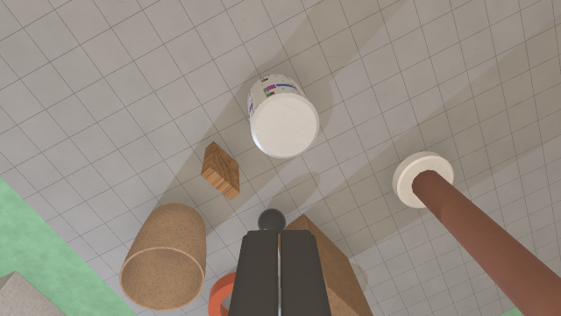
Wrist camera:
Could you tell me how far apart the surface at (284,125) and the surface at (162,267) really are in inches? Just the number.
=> 11.8
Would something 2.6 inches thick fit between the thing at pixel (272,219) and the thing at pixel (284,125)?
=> Yes
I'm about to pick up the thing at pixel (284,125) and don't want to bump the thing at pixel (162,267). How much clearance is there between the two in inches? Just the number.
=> 6.2
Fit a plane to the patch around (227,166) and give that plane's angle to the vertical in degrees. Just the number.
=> 0
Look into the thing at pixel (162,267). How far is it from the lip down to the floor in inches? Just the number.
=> 4.2
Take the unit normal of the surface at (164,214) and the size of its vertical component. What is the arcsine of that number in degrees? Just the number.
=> 5
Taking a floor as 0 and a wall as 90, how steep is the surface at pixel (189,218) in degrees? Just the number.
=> 85
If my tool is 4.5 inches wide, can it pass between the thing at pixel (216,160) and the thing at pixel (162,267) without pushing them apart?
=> No
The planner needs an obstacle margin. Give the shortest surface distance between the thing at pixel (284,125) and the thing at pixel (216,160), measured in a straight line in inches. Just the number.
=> 2.4
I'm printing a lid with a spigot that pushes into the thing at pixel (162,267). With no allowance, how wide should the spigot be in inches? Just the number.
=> 3.8
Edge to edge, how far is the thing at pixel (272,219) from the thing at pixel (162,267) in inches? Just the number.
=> 3.0
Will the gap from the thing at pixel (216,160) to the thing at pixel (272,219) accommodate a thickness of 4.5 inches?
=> No
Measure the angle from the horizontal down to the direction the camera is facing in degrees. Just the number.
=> 65
